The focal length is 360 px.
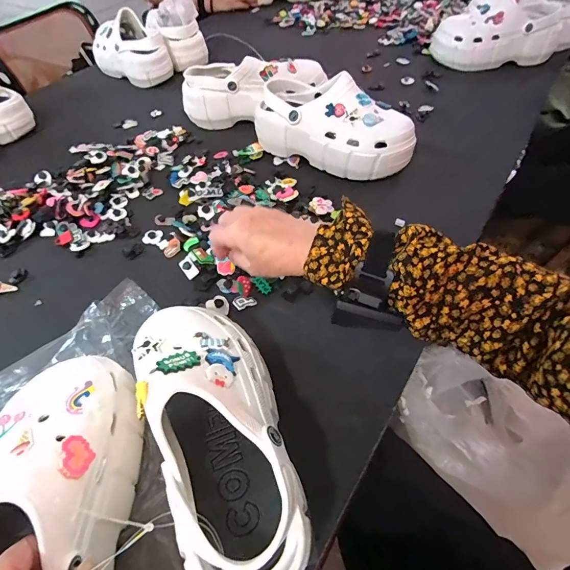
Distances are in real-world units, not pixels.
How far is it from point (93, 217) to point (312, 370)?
0.40 meters

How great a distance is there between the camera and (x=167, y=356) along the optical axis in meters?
0.30

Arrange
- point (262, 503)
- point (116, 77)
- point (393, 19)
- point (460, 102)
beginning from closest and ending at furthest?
1. point (262, 503)
2. point (460, 102)
3. point (116, 77)
4. point (393, 19)

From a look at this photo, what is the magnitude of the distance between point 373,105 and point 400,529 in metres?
0.64

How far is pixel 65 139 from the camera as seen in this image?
69.9 cm

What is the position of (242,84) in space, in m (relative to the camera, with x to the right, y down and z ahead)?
(-0.074, -0.352, 0.636)

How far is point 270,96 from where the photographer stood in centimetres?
57.1

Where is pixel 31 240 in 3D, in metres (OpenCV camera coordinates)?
(-0.359, -0.063, 0.516)

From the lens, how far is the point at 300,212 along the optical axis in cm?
51.9

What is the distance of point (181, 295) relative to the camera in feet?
1.45

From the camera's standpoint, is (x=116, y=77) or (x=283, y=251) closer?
(x=283, y=251)

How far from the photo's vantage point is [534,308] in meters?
0.27

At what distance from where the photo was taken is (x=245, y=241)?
359mm

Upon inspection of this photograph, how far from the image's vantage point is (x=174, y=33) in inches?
32.49

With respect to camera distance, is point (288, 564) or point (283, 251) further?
point (283, 251)

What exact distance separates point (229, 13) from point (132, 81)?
1.994 ft

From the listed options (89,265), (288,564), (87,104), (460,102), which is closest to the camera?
(288,564)

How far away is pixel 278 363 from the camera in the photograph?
39.0cm

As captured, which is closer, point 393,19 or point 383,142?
point 383,142

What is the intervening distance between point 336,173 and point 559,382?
41.2 centimetres

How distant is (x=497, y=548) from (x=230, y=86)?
0.82 metres

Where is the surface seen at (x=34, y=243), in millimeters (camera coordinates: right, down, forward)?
(-352, -59, 513)

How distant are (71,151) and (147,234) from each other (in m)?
0.31
